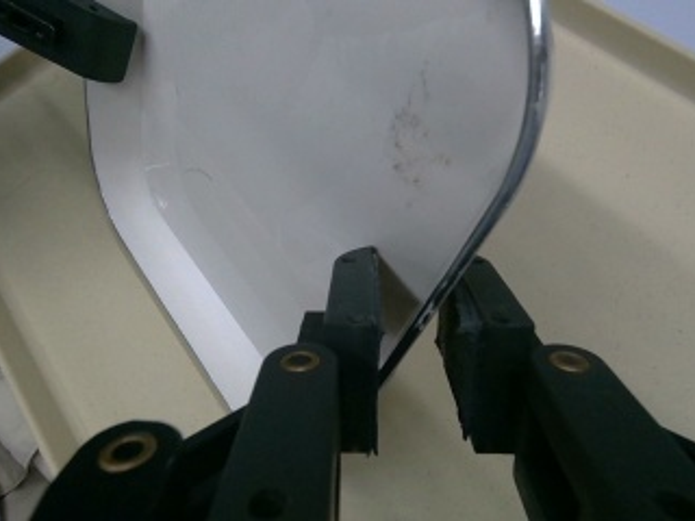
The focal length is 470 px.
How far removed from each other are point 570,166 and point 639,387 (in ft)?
0.27

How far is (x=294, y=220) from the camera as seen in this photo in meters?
0.13

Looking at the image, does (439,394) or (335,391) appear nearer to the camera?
(335,391)

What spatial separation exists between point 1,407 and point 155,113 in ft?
0.48

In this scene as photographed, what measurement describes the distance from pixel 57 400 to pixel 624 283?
208 mm

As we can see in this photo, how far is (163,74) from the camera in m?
0.17

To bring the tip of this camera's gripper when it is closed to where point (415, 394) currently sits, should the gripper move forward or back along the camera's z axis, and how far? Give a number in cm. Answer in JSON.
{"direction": "forward", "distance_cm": 4.3}

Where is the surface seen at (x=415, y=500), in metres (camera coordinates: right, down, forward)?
(0.021, 0.074, 0.143)

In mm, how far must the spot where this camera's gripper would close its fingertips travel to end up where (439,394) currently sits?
58

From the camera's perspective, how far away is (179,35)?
0.16 meters

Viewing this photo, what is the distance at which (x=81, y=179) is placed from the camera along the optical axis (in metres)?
0.22

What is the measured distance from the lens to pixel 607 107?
0.585 feet

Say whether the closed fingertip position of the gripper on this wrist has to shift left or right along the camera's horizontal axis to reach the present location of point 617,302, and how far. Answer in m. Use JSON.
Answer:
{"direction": "right", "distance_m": 0.076}

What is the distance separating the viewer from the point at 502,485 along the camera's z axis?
140 millimetres

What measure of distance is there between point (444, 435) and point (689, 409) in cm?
7.4

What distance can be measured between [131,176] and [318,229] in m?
0.11

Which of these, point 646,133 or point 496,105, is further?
point 646,133

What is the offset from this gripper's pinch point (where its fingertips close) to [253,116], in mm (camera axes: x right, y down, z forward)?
(-41, -48, 24)

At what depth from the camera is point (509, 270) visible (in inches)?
6.45

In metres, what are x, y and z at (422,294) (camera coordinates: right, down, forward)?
(0.015, 0.006, 0.091)

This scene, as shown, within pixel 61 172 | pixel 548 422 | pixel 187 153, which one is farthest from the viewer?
pixel 61 172

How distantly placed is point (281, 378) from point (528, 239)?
127 millimetres

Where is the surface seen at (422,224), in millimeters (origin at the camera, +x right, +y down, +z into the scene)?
(15, -7, 91)

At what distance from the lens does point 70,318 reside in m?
0.19

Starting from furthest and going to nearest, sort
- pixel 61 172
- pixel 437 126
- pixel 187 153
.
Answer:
pixel 61 172
pixel 187 153
pixel 437 126

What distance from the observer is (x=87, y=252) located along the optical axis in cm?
20.5

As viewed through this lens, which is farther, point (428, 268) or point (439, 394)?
point (439, 394)
